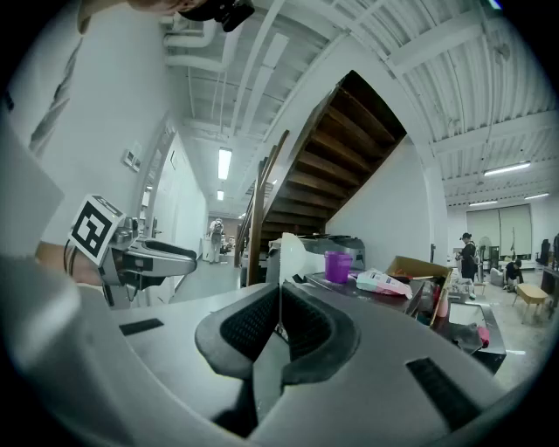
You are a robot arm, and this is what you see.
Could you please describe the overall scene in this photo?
This is a wide, fisheye view of a bright indoor space with white walls, an exposed white ceiling and a staircase with brown steps seen from below. A gripper with dark jaws is in the foreground, and a purple container sits among other items on a dark surface beyond it. A few people can be seen in the background on the right.
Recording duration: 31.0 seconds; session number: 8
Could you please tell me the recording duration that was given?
31.0 seconds
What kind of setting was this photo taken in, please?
It was taken indoors, in a bright, open space that looks like a workshop or lab.
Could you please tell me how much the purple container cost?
Sorry, the photo can't show that.
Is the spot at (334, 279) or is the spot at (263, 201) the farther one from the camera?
The spot at (263, 201).
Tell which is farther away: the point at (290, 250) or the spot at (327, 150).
The spot at (327, 150).
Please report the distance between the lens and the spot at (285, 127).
Around 1.44 m.
